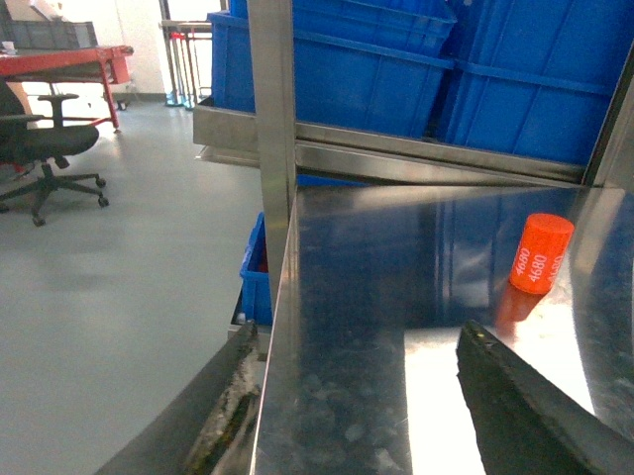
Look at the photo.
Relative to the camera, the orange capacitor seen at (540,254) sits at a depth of 436 mm.
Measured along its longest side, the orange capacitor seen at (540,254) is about 94 mm.
